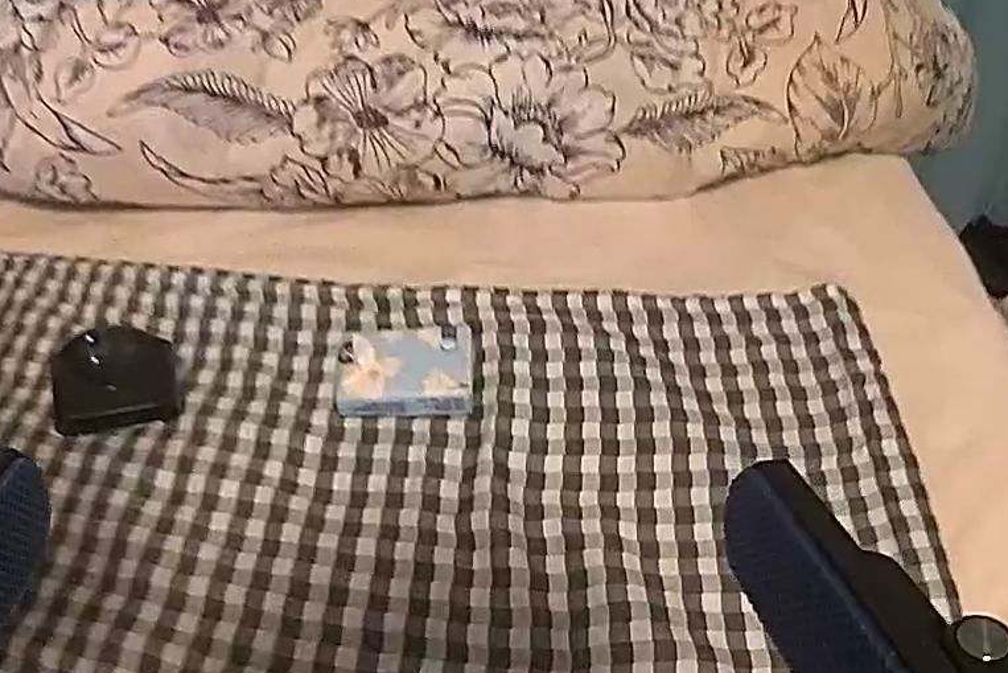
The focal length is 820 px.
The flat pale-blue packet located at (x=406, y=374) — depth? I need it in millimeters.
434

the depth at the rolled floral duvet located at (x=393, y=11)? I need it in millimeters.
586

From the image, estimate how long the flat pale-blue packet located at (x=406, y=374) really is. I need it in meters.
0.074

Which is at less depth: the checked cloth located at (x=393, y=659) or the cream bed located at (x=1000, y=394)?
checked cloth

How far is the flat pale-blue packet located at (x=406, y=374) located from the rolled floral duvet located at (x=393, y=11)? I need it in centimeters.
28.1

